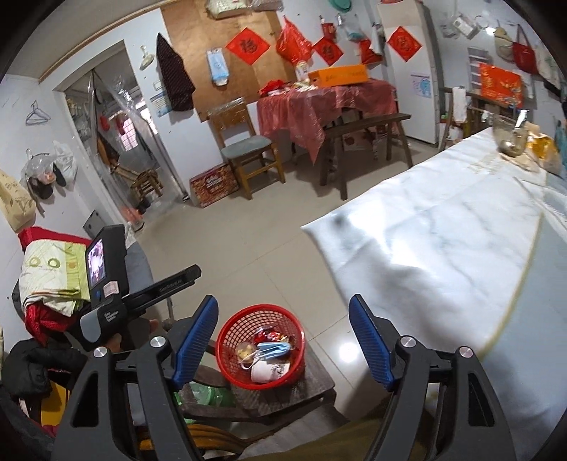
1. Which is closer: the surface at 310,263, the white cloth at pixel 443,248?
The white cloth at pixel 443,248.
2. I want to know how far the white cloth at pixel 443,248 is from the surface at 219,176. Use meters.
Roughly 1.99 m.
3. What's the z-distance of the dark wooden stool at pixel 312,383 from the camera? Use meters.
Roughly 0.49 m.
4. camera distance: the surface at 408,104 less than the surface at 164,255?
No.
